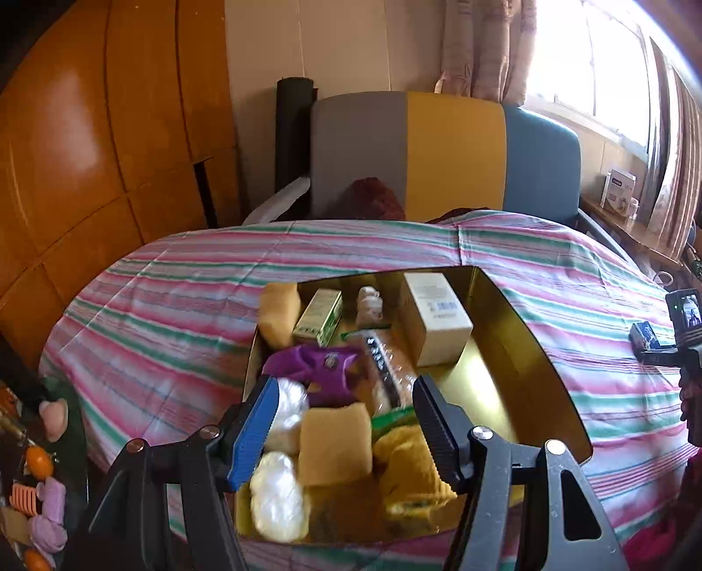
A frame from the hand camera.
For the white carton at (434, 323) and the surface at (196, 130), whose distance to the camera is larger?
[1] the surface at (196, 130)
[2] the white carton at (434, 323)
1
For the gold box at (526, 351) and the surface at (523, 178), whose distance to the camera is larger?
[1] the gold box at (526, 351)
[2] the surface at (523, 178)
2
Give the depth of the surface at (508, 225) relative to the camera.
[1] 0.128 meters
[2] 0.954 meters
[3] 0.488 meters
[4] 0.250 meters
3
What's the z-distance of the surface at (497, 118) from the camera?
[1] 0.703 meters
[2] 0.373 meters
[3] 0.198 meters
1
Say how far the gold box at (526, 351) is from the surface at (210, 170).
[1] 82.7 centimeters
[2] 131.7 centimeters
2
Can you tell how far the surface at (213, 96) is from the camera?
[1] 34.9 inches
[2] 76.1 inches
1
